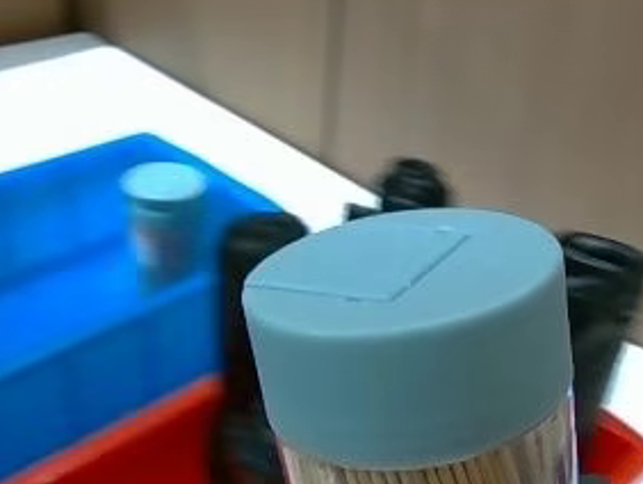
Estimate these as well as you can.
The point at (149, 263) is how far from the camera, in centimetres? 57.1 cm
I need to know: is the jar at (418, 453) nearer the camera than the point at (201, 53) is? yes
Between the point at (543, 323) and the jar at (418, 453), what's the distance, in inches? 1.0 in
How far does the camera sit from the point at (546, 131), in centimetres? 59.4 cm
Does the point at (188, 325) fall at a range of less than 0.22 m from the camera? no
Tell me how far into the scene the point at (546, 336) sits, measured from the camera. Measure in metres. 0.118 m
